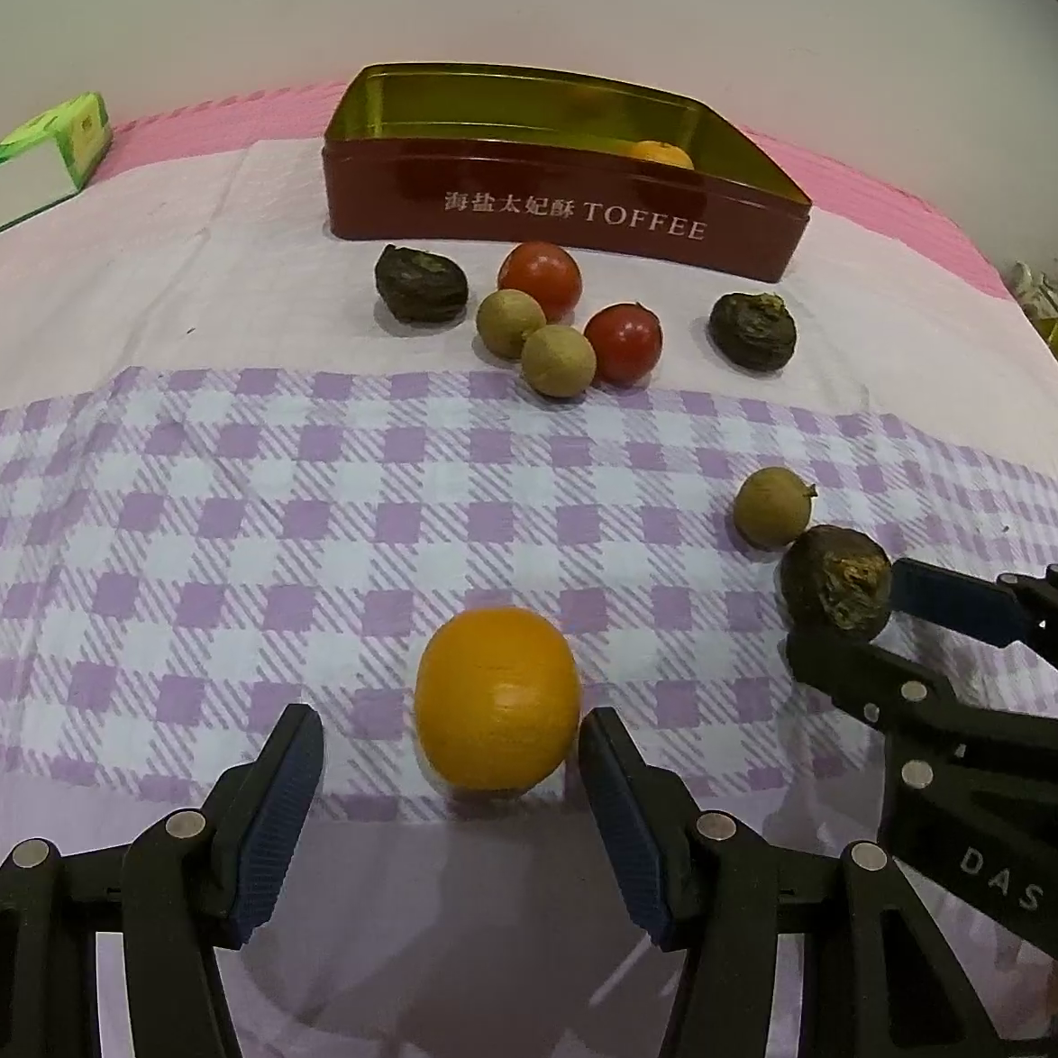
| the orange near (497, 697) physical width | 3.4 cm |
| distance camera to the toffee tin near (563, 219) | 20.3 cm |
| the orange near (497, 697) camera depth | 10.2 cm |
